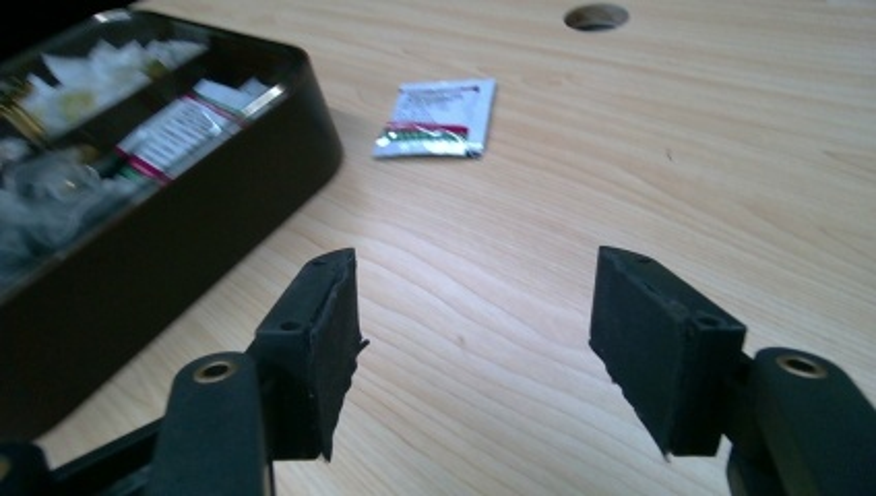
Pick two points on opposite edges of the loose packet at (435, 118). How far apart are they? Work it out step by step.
Physical size ≈ 6.6 cm
Endpoints: (391, 118), (490, 118)
Size in the image = 490 − 391 = 99 px
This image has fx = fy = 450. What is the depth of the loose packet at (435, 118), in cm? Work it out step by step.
Distance from the camera = focal length × physical size ÷ size in the image = 450 × 6.6 ÷ 99 = 30.0 cm
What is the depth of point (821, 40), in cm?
29.4
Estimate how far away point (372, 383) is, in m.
0.19
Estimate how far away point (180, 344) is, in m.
0.22
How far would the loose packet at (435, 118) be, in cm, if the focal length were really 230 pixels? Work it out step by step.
Distance from the camera = focal length × physical size ÷ size in the image = 230 × 6.6 ÷ 99 = 15.3 cm
